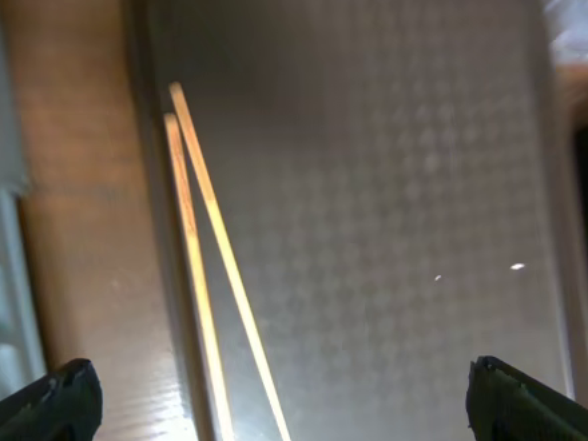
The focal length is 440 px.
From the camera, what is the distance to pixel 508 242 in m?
0.331

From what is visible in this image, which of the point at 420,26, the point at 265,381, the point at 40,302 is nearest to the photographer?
the point at 40,302

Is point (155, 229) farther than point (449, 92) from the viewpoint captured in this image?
No

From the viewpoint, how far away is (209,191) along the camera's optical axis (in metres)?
0.278

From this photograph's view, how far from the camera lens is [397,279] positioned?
308 mm

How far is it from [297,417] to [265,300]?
0.082 metres

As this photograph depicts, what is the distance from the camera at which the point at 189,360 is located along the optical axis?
10.70 inches

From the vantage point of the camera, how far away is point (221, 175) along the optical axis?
28.0cm

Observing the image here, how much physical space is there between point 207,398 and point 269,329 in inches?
2.31

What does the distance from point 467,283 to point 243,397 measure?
179 mm

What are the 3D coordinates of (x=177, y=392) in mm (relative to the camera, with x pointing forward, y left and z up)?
(269, 74, -108)

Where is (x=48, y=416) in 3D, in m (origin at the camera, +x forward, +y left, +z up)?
(0.073, 0.043, -0.034)

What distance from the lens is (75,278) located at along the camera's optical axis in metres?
0.257

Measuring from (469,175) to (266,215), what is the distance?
6.11 inches

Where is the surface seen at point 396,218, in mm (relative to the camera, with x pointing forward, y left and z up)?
(309, -72, 1)

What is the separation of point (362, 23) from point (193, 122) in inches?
5.47

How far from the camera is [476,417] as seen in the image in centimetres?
9.3

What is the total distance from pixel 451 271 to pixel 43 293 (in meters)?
0.272

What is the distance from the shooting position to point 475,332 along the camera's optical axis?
32.2 centimetres

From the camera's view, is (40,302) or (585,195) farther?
(585,195)

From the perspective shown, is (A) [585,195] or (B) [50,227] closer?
(B) [50,227]

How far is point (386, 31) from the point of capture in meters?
0.311

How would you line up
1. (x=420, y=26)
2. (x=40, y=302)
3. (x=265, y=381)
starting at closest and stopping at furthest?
(x=40, y=302)
(x=265, y=381)
(x=420, y=26)
